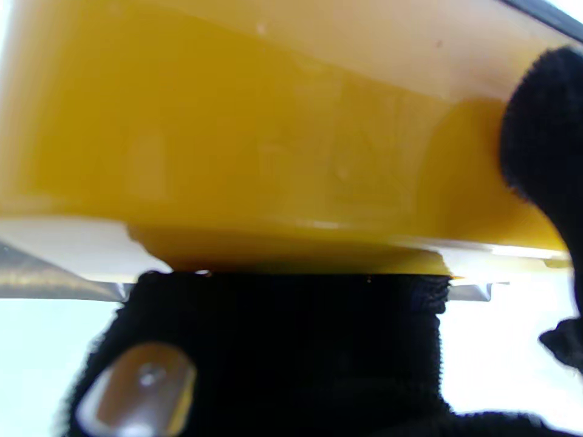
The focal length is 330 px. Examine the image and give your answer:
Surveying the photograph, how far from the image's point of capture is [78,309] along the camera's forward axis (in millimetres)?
503

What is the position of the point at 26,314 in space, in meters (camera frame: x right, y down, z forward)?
(-0.385, 0.140, 0.479)

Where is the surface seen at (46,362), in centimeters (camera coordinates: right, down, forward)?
(-35.0, 20.5, 47.1)

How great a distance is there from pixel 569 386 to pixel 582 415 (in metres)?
0.069

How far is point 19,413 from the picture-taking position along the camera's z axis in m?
0.444

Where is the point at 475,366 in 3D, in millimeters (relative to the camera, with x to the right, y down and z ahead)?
(409, 329, 730)

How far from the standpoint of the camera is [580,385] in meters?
0.790

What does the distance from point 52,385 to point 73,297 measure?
0.123m

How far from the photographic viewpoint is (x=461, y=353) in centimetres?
72.7

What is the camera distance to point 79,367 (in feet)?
1.584

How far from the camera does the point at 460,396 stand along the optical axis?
2.288 ft

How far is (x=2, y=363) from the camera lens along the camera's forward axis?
0.453 meters

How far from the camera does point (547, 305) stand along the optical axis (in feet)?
2.681

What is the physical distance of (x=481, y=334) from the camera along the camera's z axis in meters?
0.759

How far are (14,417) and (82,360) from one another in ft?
0.326

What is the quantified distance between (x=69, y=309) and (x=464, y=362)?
0.771m

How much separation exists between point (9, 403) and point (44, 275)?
17.4 cm
